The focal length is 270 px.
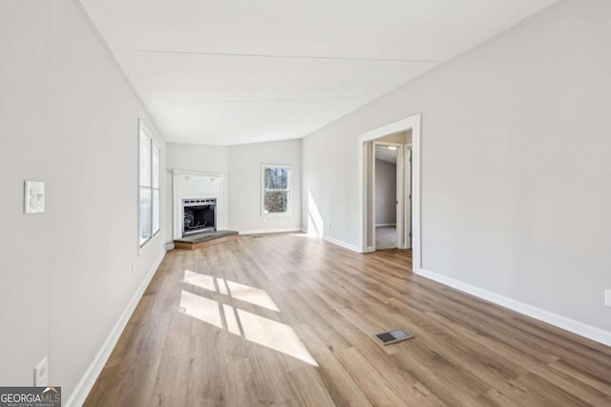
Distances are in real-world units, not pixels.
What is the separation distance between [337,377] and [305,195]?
237 inches

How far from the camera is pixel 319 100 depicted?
414cm

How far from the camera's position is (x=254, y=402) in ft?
4.57

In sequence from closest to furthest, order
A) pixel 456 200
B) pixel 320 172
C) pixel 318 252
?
pixel 456 200 → pixel 318 252 → pixel 320 172

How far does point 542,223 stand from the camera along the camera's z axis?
2.30 metres

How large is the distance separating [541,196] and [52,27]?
3.40 meters

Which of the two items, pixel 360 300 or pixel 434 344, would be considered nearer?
pixel 434 344

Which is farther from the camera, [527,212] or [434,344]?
[527,212]

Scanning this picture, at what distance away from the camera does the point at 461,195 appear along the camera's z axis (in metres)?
3.02

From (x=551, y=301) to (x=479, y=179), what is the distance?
1.22 metres

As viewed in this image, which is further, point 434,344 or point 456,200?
point 456,200

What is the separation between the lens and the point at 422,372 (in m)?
1.63

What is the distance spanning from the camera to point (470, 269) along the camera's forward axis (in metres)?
2.93

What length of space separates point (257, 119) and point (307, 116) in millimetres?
949

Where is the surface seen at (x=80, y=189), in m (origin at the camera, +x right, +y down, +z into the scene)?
(-1.26, -0.08, 1.53)

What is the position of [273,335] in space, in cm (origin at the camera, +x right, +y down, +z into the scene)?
(-24, 100, 208)

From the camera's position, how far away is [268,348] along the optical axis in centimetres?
190

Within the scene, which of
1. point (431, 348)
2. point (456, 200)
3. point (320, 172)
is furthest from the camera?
point (320, 172)

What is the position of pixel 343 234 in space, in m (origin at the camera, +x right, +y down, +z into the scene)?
(0.76, 0.61, 5.49)

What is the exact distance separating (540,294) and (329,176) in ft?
13.8

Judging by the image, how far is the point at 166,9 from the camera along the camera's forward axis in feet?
5.98

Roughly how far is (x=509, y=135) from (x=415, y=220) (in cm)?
145

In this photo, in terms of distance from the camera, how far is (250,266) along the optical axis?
13.4ft
